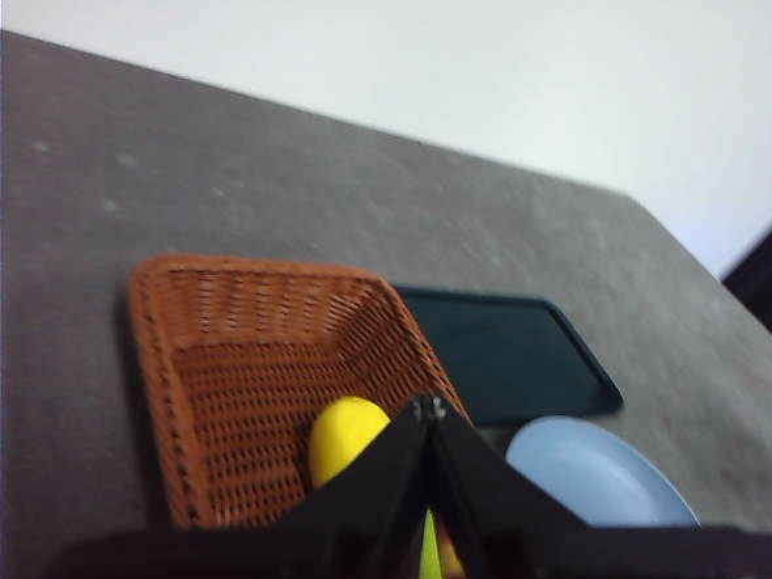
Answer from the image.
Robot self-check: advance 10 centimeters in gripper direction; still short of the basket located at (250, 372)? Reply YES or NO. YES.
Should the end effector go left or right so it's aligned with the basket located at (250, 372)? Left.
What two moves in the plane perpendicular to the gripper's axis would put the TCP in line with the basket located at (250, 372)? 12.3 centimeters to the left and 12.3 centimeters down.
